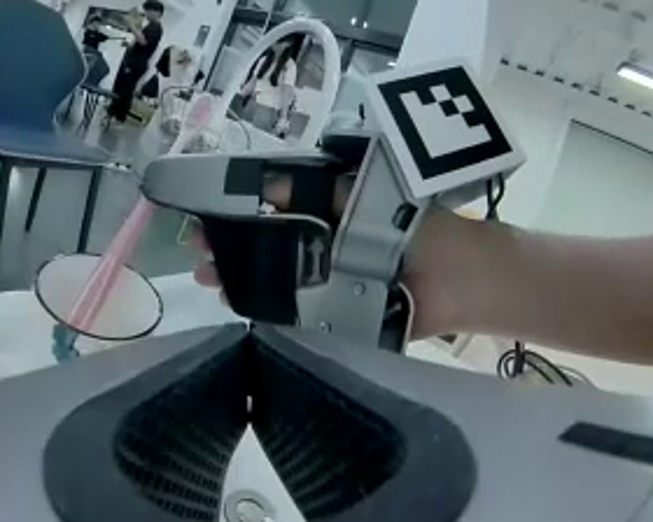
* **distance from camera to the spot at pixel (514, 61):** 3.74 m
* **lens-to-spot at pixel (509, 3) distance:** 2.31 m
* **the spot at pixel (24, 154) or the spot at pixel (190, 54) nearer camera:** the spot at pixel (24, 154)
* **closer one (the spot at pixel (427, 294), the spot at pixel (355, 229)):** the spot at pixel (355, 229)
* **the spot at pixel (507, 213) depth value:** 4.21 m
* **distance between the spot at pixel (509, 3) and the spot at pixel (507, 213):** 2.46 m
